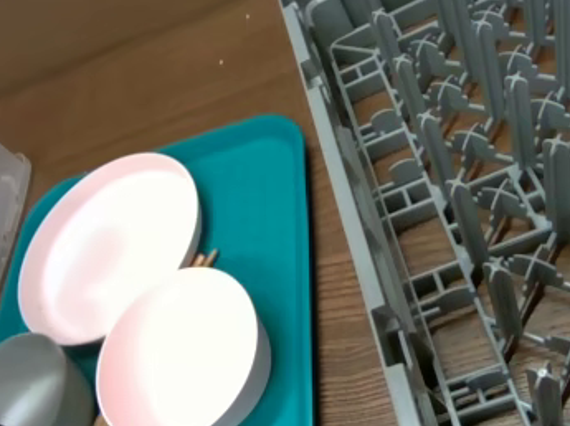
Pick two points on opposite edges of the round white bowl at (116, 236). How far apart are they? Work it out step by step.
Actual size ≈ 18.6 cm
Edges: (23, 319), (188, 174)
Size in pixels = √((188 - 23)² + (319 - 174)²) = 220 px
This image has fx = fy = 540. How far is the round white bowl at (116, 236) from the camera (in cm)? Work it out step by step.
Distance from the camera = focal length · actual size / size in pixels = 540 · 18.6 / 220 = 45.7 cm
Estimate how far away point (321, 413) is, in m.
0.343
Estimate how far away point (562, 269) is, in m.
0.327
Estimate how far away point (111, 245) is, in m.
0.479
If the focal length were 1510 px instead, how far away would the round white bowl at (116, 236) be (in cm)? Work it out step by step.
Distance from the camera = focal length · actual size / size in pixels = 1510 · 18.6 / 220 = 127.7 cm
